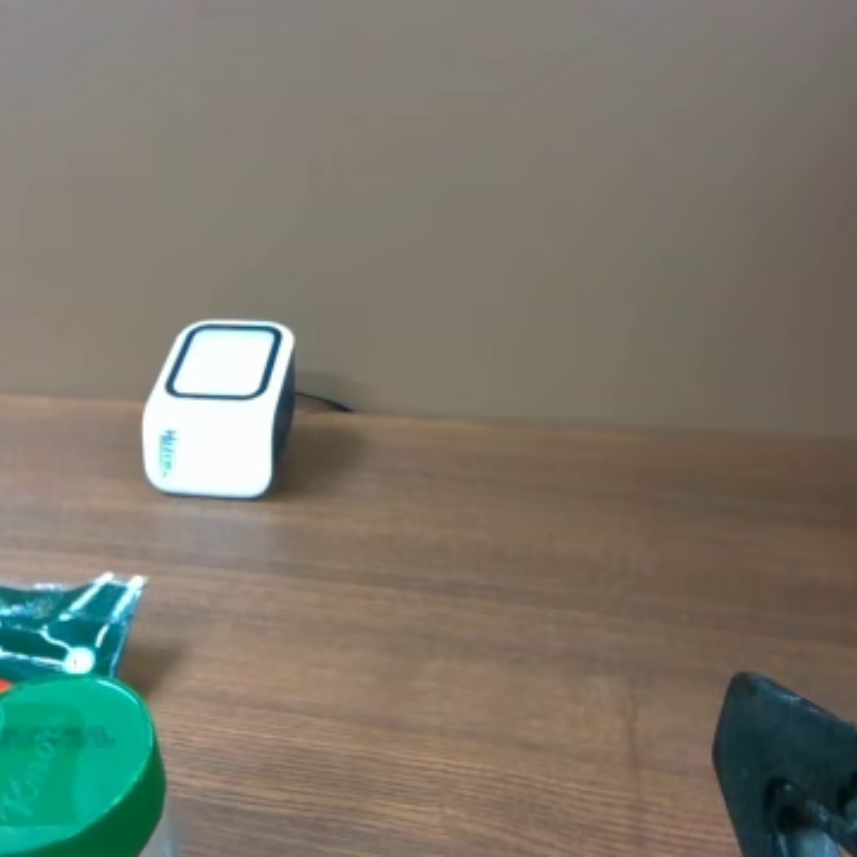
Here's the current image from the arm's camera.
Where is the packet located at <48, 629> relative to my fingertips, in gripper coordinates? 142 mm left, 167 mm down and 219 mm forward
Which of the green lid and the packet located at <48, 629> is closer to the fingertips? the green lid
